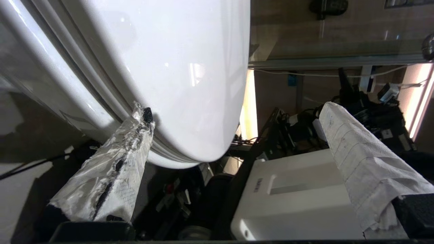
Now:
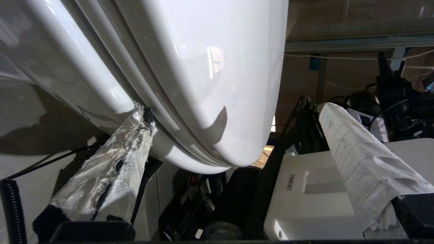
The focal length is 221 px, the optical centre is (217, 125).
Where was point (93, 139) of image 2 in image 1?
[71, 148]
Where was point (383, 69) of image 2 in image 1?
[343, 83]
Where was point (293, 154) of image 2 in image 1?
[263, 160]
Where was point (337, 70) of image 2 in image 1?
[313, 86]
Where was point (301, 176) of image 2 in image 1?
[268, 180]
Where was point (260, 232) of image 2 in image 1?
[227, 233]
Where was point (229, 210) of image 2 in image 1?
[202, 215]
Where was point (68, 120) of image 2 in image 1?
[46, 129]
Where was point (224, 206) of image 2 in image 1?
[198, 212]
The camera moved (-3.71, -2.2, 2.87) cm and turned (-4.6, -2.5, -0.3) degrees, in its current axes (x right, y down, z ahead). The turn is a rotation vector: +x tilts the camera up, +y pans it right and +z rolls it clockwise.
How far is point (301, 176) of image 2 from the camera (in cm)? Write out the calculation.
Same point in image 1: (268, 180)
Lens distortion: small
Without the rotation = (268, 180) rotated by (4.6, 2.5, 0.3) degrees = (277, 162)
Shift in x = 277 - 301 = -24 px
Pixels from centre = 277 - 217 = 60 px
Depth = (focal length * move right - pixels from centre * move ahead) / shift = (221 * (-3.71) - 60 * 2.87) / (-24) = (-819.91 - 172.2) / (-24) = -992.11 / (-24) = 41.3 cm
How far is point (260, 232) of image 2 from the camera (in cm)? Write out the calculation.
Same point in image 1: (227, 233)
Lens distortion: small
Without the rotation = (227, 233) rotated by (4.6, 2.5, 0.3) degrees = (236, 212)
Shift in x = 236 - 260 = -24 px
Pixels from centre = 236 - 217 = 19 px
Depth = (focal length * move right - pixels from centre * move ahead) / shift = (221 * (-3.71) - 19 * 2.87) / (-24) = (-819.91 - 54.53) / (-24) = -874.44 / (-24) = 36.4 cm
